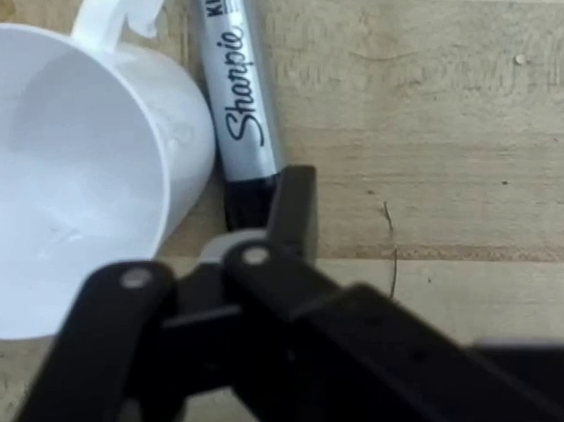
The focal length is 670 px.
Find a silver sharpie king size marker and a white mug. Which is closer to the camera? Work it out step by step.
Silver sharpie king size marker: at (233, 44), depth: about 21.2 cm
White mug: at (180, 144), depth: about 17.6 cm
Comparison: 17.6 < 21.2
Closer to the camera: white mug
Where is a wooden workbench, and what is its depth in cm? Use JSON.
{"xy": [517, 111], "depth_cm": 23.9}
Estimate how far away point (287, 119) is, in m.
0.236
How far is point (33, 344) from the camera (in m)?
0.241
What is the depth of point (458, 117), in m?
0.239
